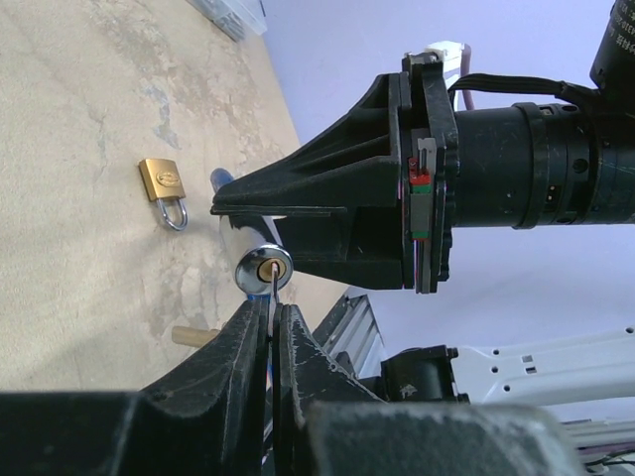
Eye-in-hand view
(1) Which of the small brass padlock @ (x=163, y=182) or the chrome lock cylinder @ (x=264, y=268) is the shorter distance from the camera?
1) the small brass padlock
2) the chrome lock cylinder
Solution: 2
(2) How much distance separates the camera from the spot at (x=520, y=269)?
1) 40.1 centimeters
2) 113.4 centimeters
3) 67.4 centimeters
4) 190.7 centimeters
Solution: 3
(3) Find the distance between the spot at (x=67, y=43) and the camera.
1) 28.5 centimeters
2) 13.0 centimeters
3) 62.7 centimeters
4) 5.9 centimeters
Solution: 1
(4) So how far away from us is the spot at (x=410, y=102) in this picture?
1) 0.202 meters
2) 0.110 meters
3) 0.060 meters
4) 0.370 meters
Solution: 1
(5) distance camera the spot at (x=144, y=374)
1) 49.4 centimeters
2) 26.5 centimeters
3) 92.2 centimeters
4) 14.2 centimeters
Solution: 2
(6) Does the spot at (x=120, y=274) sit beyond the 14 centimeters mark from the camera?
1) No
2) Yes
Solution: 2
